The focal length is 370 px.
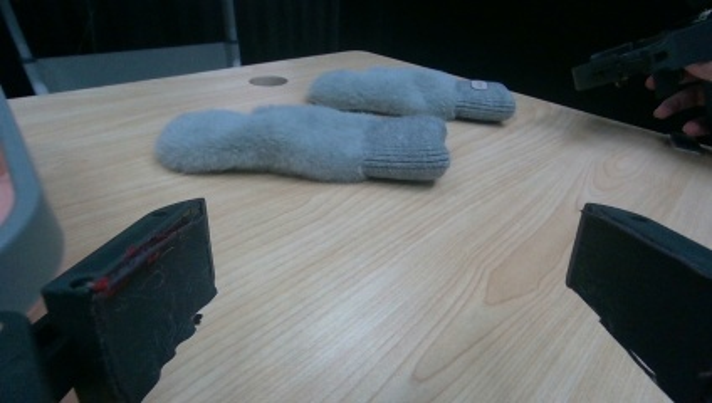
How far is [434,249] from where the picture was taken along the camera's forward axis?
21.4cm

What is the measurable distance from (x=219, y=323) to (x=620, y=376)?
173 millimetres

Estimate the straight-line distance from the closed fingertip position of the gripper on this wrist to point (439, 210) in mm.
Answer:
144

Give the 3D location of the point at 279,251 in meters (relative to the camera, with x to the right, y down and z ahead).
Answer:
(-0.043, 0.028, 0.206)

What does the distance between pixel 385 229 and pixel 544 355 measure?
10.8cm

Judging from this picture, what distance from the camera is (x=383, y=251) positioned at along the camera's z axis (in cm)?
21.1

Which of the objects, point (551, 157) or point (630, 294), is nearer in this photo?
point (630, 294)

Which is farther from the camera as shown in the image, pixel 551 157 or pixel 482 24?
pixel 482 24

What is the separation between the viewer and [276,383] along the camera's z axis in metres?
0.14

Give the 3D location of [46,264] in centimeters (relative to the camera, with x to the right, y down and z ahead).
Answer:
(-6.8, 1.4, 7.9)

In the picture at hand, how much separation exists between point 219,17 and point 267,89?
149.3cm

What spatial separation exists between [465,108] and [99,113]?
37.0cm

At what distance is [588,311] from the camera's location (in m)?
0.18

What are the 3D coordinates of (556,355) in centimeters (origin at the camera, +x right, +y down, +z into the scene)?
(8.8, 6.7, 15.9)

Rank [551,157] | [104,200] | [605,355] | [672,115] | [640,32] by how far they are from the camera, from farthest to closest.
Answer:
[640,32] > [672,115] > [551,157] > [104,200] > [605,355]

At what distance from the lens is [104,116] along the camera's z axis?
1.162 ft

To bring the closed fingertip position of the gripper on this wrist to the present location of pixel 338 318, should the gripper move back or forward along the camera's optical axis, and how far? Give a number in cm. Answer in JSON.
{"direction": "forward", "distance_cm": 5.5}

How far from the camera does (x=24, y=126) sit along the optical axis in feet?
1.06

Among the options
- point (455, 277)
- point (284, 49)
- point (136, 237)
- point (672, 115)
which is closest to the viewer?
point (136, 237)

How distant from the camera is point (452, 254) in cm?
21.1

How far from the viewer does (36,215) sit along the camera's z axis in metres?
0.08

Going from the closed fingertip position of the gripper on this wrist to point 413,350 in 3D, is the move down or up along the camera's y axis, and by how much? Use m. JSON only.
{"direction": "down", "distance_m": 0.057}

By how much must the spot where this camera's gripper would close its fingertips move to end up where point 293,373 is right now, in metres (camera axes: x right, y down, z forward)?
(-0.035, 0.061, 0.032)

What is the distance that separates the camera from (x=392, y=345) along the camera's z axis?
0.520 ft

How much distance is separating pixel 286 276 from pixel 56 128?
29.0 cm

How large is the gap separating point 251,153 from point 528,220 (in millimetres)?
201

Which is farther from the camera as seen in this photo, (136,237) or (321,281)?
(321,281)
